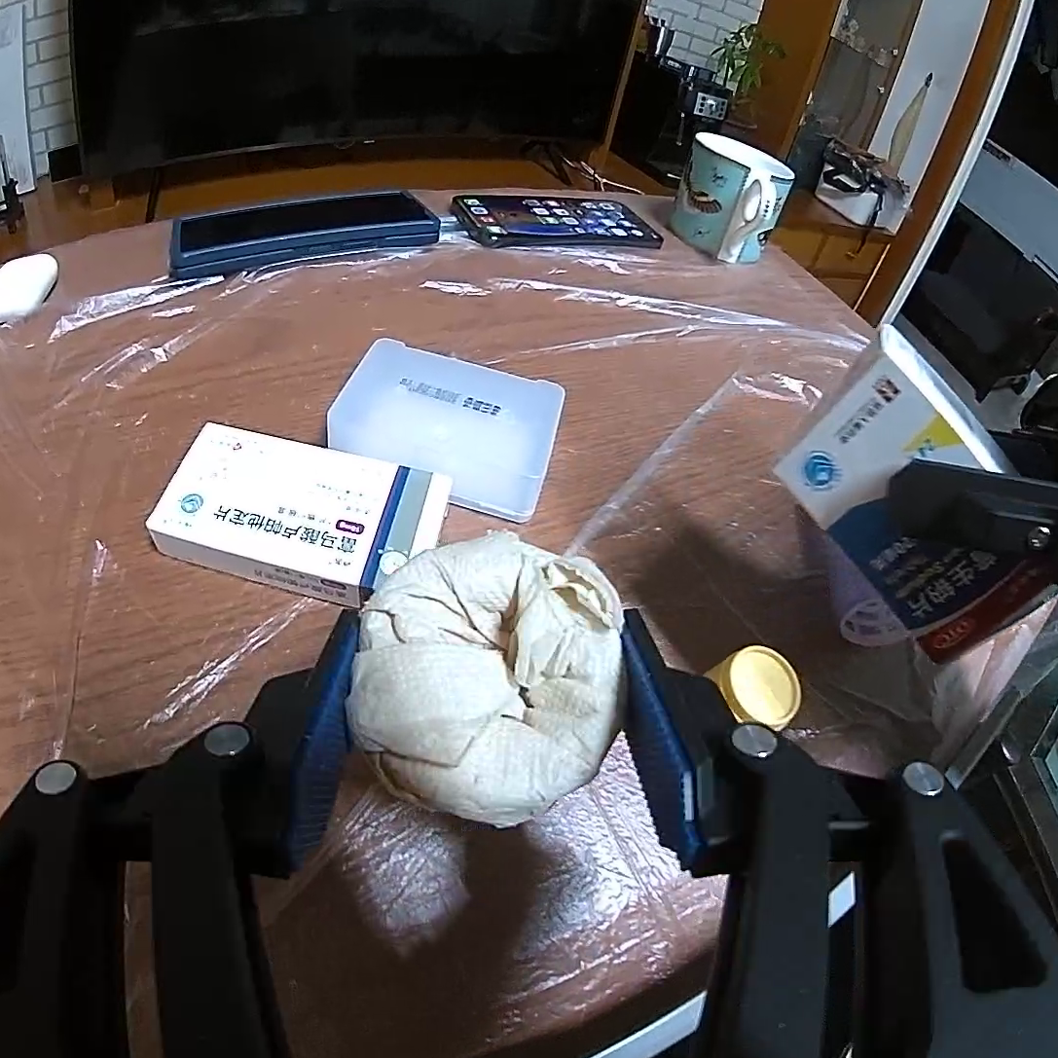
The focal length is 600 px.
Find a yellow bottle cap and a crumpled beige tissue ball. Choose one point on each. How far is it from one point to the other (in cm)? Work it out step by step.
Yellow bottle cap: pixel (756, 683), depth ≈ 13.9 cm
Crumpled beige tissue ball: pixel (484, 678), depth ≈ 9.7 cm
Offset across the image ≈ 7.4 cm
Depth offset = 13.9 − 9.7 = 4.2 cm
Straight-line distance = √(offset across the image² + depth offset²) = √(7.4² + 4.2²) = 8.5 cm
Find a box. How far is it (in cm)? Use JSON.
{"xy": [873, 474], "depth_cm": 12.0}
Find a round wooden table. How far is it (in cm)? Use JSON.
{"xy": [7, 484], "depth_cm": 18.3}
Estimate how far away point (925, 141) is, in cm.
153.8
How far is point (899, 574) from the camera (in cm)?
12.3
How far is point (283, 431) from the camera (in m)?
0.225
